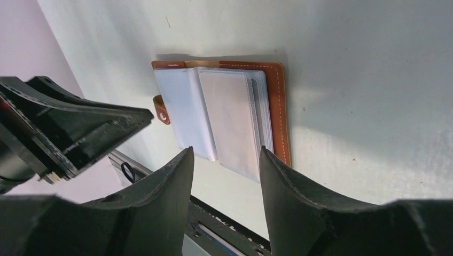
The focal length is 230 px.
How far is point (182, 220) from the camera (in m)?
0.12
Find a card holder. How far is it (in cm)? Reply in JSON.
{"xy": [178, 82], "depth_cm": 22.0}
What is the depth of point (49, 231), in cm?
3.4
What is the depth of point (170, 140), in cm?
32.1
